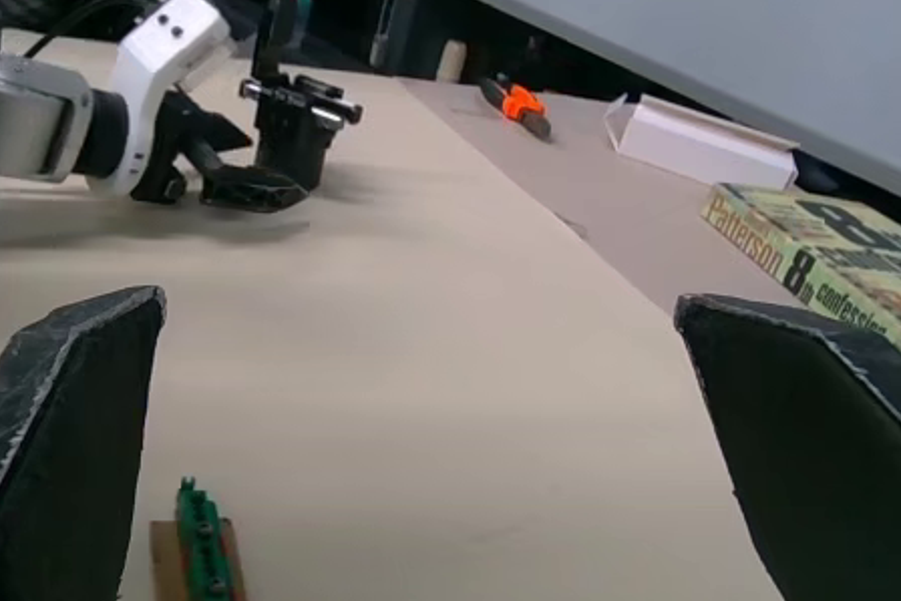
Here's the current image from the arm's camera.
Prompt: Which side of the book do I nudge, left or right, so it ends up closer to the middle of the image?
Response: right

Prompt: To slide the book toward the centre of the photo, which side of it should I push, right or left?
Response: right

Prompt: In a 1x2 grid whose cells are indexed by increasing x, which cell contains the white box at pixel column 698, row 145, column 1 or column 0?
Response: column 1

